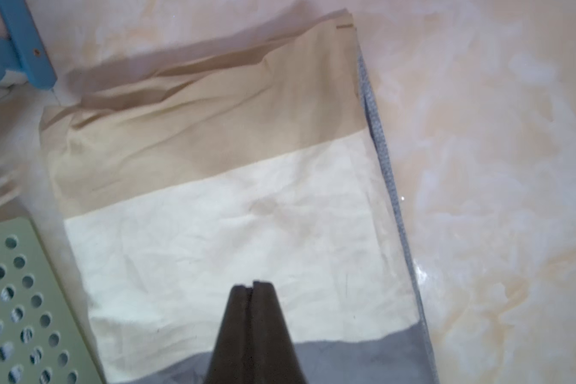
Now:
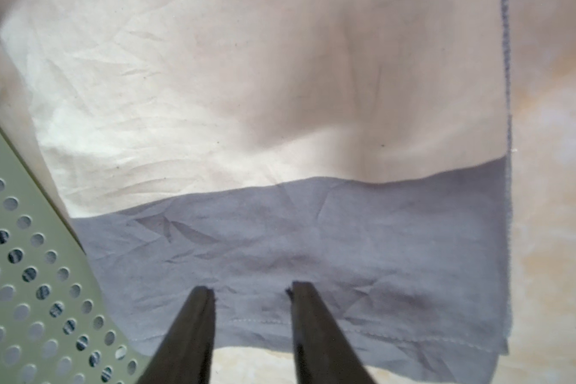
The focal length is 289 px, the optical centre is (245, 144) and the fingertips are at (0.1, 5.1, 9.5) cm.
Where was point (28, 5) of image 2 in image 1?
[119, 222]
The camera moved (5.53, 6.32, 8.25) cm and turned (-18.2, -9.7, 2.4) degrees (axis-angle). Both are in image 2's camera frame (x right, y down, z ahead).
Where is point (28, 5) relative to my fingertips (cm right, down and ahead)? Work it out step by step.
Match in image 1: (119, 222)
Lens distortion: small
Without the rotation = (119, 222) rotated by (18.2, 9.7, -2.4) degrees = (178, 130)
Shift in x = 178 - 28 = 150 px
Pixels from centre = 178 - 245 = -67 px
Depth = (focal length * move right - pixels from centre * move ahead) / shift = (289 * 5.53 - (-67) * 8.25) / 150 = (1598.17 - (-552.75)) / 150 = 2150.92 / 150 = 14.3 cm
Right of the camera: about -10.8 cm
Down from the camera: about -6.4 cm
From the fingertips = (right, down, depth) - fingertips = (-10.8, -6.4, 14.3) - (0.1, 5.1, 9.5) = (-10.9, -11.5, 4.8) cm
Is that point where the fingertips would close? no
